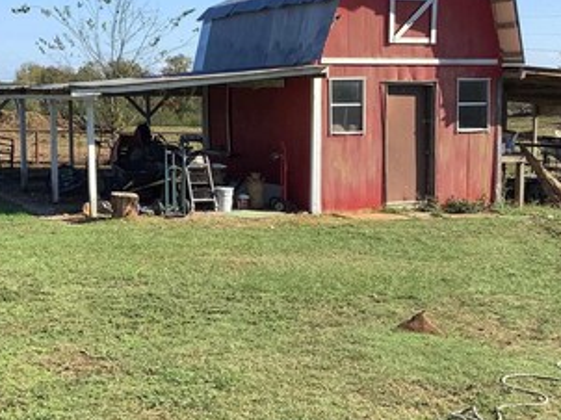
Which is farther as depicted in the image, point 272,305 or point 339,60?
point 339,60

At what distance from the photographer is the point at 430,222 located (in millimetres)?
14796

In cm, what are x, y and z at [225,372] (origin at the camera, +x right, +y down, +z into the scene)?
(-36, 107, 610)

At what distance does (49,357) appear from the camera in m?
6.43

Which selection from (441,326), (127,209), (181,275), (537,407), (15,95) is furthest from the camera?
(15,95)

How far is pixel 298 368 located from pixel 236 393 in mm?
705

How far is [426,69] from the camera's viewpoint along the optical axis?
54.1ft

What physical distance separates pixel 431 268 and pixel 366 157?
6.05 m

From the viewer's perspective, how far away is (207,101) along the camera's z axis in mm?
19485

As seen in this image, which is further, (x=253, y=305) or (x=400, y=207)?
(x=400, y=207)

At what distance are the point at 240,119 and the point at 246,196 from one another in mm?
2488

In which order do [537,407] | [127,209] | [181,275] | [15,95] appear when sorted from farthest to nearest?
[15,95] → [127,209] → [181,275] → [537,407]

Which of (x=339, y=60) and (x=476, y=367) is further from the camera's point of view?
(x=339, y=60)

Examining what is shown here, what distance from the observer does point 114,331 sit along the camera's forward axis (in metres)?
7.17

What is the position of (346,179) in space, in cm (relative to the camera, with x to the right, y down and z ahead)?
(113, -53, 1595)

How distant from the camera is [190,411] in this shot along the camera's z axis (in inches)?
208

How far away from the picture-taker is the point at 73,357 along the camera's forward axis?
644 centimetres

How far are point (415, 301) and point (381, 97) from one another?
26.9 ft

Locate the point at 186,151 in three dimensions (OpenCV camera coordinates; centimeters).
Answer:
(-164, -102, 1599)

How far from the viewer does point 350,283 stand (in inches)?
368

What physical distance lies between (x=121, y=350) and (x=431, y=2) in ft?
37.6

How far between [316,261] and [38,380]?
17.5ft

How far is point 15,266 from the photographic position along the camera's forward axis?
1002cm
